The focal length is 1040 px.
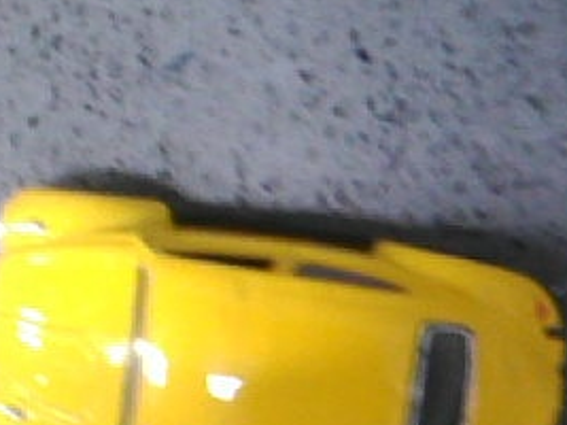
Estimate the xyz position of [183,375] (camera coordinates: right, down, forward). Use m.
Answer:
(-0.016, 0.027, 0.169)

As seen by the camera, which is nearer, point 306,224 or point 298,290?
point 298,290

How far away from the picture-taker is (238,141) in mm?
201

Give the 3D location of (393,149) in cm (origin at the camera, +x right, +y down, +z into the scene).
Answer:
(2.1, -1.2, 19.6)

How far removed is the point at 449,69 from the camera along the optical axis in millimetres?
194

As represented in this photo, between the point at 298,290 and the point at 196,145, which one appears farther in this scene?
the point at 196,145

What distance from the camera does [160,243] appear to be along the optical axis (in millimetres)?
180

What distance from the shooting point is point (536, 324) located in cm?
17.5

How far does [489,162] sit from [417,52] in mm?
24

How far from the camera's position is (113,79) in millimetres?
206

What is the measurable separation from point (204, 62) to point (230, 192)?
25mm

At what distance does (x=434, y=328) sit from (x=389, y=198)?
3.7 cm

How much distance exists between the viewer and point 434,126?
0.195m

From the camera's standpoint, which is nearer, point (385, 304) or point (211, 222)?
point (385, 304)

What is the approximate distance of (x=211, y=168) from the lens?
203 millimetres

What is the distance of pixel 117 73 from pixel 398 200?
60mm

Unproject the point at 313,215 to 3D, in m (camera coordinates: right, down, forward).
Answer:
(0.006, 0.001, 0.199)

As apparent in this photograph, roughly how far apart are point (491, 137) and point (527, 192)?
0.039 ft

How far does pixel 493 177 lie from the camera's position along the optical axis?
0.193 meters

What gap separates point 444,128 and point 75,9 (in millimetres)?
75

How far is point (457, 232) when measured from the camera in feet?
0.637
